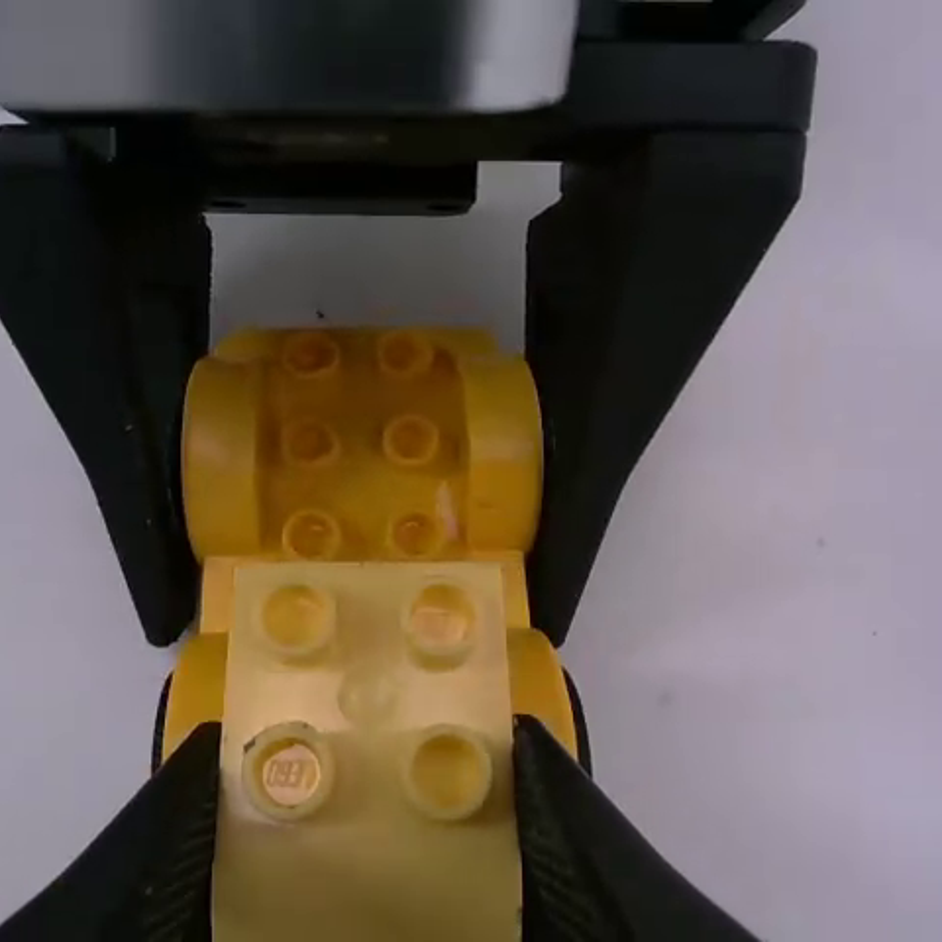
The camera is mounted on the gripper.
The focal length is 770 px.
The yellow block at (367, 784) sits 1.5 cm from the gripper's fingertips.
